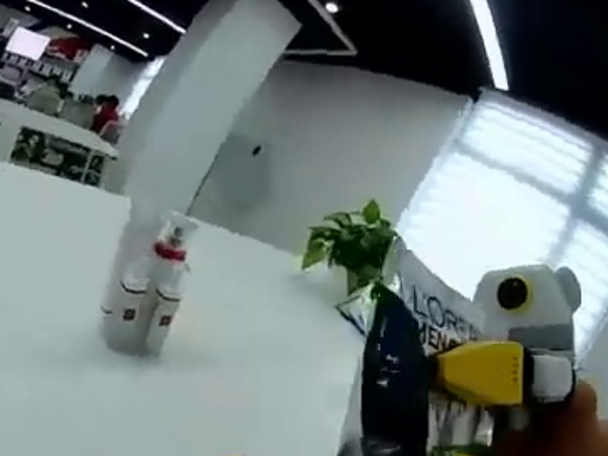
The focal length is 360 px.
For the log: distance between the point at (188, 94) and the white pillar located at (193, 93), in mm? 45 millimeters
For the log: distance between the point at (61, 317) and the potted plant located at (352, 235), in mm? 913 millimeters
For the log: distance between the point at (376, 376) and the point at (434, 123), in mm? 3060 millimeters
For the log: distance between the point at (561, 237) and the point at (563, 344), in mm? 2559 millimeters
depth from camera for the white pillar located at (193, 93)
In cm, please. 265 centimeters
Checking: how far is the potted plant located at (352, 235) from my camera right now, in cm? 114 centimeters
